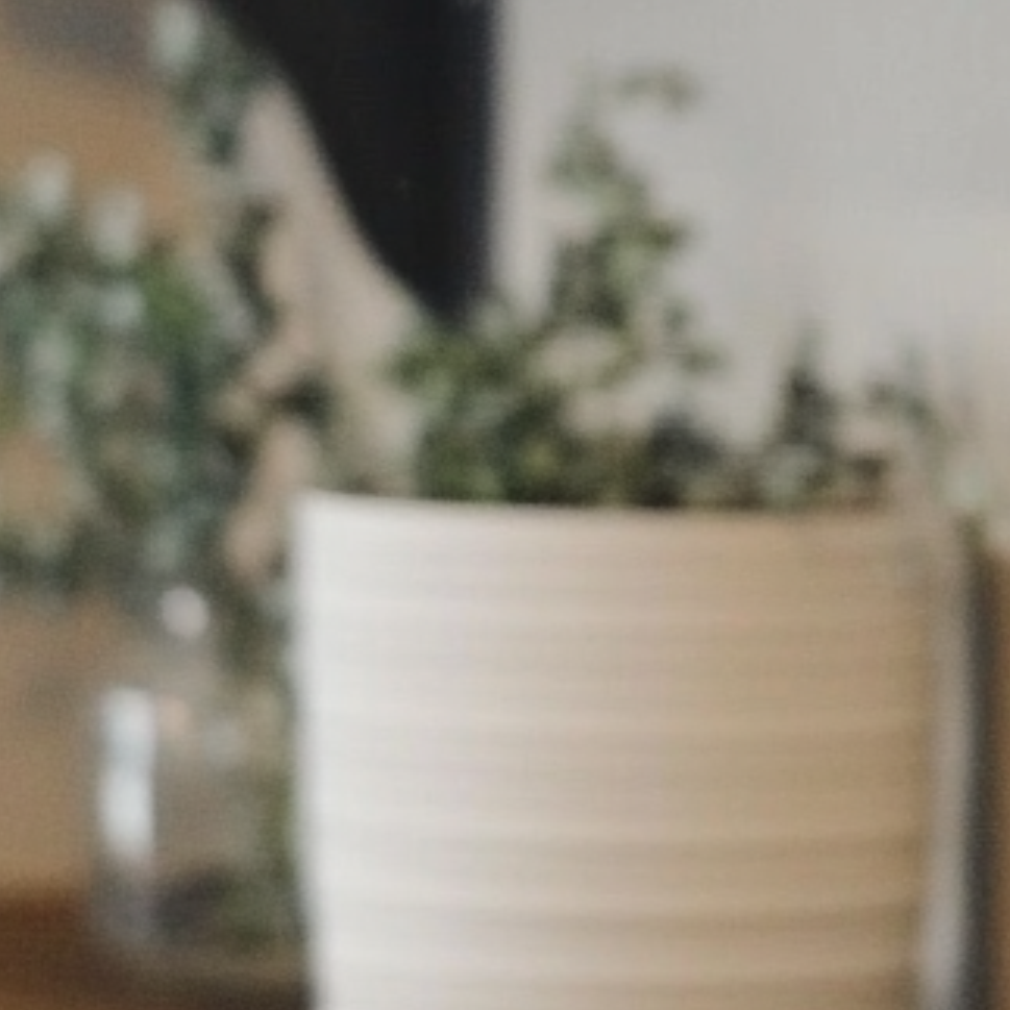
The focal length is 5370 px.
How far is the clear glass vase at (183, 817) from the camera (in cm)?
186.8
